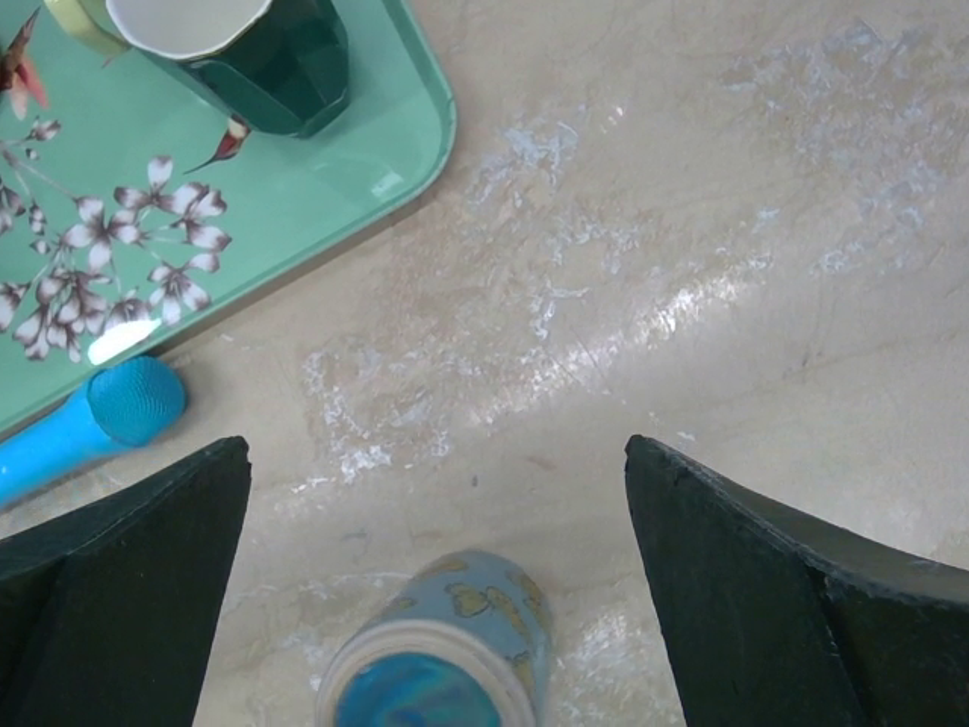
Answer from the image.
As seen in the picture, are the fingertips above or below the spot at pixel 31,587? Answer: above
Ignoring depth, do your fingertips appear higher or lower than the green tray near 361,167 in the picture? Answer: lower
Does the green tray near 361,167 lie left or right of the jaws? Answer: left
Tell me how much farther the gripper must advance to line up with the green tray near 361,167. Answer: 25.2 centimeters
